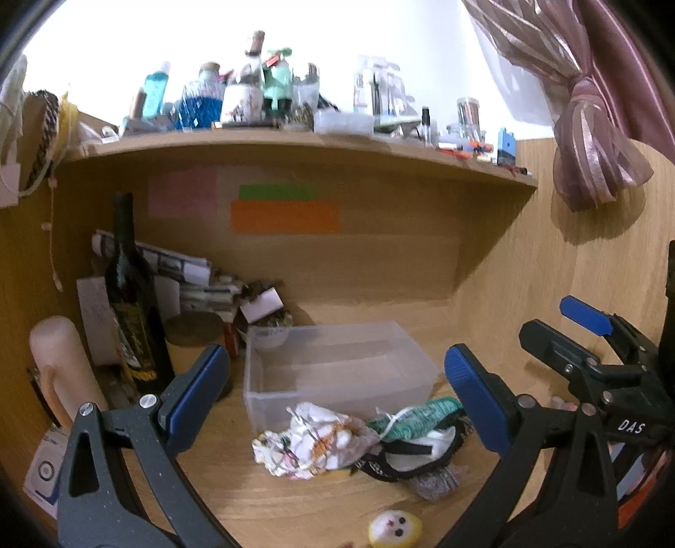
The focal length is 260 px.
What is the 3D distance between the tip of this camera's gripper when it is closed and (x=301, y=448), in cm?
14.6

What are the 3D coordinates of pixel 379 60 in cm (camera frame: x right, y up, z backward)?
(8.0, 41.2, -36.8)

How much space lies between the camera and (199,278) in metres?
0.335

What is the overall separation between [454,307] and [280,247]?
1.451ft

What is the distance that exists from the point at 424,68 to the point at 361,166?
0.344 metres

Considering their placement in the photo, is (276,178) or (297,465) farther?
(276,178)

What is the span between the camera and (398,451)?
206 millimetres

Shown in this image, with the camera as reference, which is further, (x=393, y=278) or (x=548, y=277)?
(x=393, y=278)

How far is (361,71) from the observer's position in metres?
0.373

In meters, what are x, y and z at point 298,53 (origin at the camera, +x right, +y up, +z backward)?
(-0.081, 0.454, -0.384)

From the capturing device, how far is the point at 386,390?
11.53 inches

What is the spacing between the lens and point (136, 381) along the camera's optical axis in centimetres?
25.0

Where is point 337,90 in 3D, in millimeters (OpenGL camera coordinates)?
(-2, 368, -427)

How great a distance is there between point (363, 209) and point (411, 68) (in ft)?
1.232

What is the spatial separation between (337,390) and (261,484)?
14.2 centimetres

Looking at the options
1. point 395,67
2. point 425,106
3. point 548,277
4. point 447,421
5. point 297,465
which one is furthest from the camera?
point 425,106

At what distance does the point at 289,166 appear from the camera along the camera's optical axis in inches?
17.18

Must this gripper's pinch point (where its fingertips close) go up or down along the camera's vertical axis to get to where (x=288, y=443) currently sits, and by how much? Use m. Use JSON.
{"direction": "down", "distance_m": 0.140}

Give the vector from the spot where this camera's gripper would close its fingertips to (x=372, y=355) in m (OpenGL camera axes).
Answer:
(0.064, -0.114, -0.324)

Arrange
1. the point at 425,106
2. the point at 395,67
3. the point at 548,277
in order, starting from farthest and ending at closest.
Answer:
1. the point at 425,106
2. the point at 395,67
3. the point at 548,277

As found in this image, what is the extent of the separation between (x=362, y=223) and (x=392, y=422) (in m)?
0.375

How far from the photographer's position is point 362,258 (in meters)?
0.530

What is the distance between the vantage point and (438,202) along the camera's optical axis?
533mm

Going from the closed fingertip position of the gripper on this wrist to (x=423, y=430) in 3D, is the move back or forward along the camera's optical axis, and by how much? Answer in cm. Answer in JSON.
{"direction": "forward", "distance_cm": 9.6}

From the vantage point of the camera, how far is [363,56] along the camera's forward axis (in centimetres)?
36.6

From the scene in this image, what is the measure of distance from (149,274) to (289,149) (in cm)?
23.1

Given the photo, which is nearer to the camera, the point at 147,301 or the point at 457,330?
the point at 147,301
